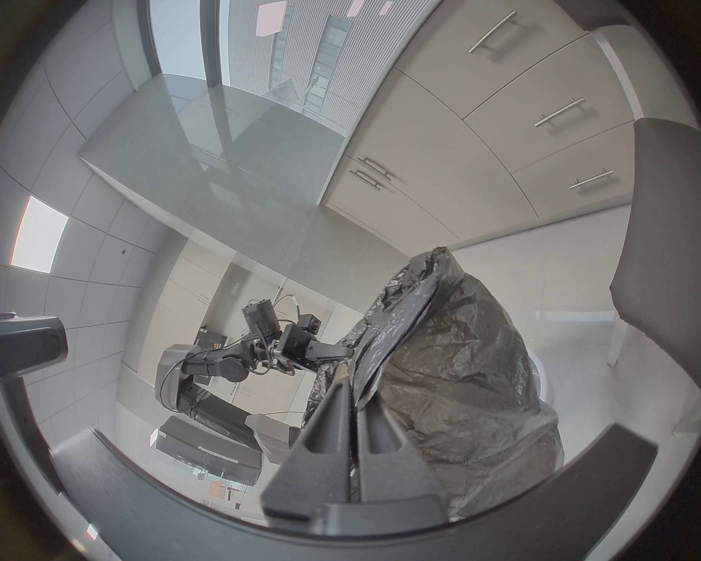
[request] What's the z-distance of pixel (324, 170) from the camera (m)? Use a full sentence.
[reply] Pixel (324, 170) sits 1.042 m from the camera.
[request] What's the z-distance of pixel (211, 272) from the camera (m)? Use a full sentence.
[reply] Pixel (211, 272) sits 2.179 m from the camera.
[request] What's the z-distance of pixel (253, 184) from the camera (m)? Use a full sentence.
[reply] Pixel (253, 184) sits 0.899 m from the camera.
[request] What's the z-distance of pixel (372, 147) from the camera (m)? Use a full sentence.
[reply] Pixel (372, 147) sits 0.570 m from the camera.
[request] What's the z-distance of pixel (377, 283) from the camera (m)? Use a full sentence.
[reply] Pixel (377, 283) sits 1.119 m from the camera.
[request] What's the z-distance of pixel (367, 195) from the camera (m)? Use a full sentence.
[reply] Pixel (367, 195) sits 0.826 m from the camera.
